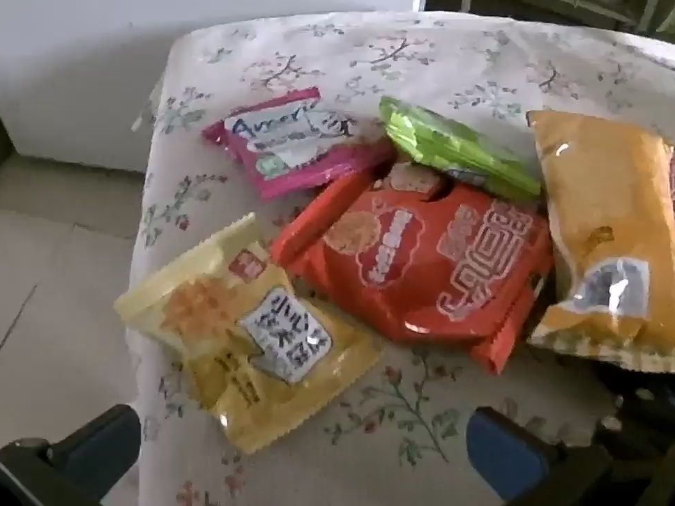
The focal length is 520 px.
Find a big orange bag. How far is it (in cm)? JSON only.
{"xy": [610, 238], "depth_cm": 16.2}
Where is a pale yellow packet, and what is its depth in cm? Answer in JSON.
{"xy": [247, 336], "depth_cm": 18.4}
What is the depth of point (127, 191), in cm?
63.0
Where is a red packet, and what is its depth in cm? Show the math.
Pixel: (415, 266)
Opposite edges: (304, 211), (534, 304)
Span in the image = sqrt((534 - 304)**2 + (304 - 211)**2) = 248 px
Physical span ~ 9.5 cm
Distance from the camera = focal length * physical span / span in the image = 520 * 9.5 / 248 = 19.9 cm
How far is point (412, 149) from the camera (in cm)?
20.2
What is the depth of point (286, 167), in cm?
22.1
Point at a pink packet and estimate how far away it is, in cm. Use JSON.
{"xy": [296, 148], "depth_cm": 22.9}
